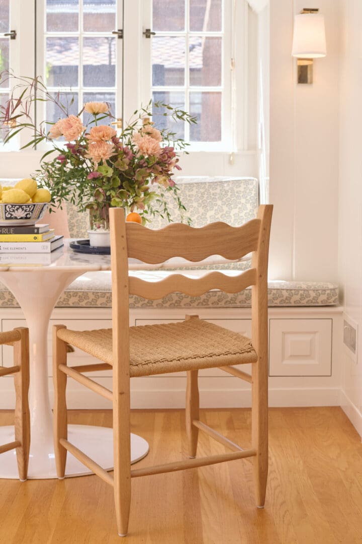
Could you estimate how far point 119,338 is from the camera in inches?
76.6

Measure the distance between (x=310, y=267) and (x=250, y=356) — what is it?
148 centimetres

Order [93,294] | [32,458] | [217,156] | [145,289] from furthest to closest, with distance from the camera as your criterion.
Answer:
[217,156], [93,294], [32,458], [145,289]

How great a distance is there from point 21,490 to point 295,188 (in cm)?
196

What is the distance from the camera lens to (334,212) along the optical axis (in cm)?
348

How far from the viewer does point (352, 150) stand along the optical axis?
3180 millimetres

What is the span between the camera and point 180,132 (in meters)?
4.24

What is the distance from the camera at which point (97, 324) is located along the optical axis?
322cm

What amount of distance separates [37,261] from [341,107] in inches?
74.0

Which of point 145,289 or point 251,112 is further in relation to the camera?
point 251,112

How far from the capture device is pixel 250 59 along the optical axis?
4.15 m

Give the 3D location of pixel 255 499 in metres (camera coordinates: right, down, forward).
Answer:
(0.24, 0.72, 2.23)

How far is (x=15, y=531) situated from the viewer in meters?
2.03

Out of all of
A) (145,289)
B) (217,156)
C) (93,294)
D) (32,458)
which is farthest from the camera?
(217,156)

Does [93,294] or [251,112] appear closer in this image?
[93,294]

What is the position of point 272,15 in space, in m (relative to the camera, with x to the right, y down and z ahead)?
(0.45, -1.25, 3.46)

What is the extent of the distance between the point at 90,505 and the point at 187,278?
2.62 ft

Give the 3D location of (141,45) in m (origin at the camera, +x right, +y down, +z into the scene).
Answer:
(-0.23, -1.33, 4.16)

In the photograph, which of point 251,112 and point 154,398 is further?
point 251,112

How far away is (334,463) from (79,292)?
4.38 feet

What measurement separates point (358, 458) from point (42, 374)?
122 centimetres

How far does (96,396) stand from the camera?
3246 millimetres

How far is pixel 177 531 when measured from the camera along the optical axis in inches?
80.0
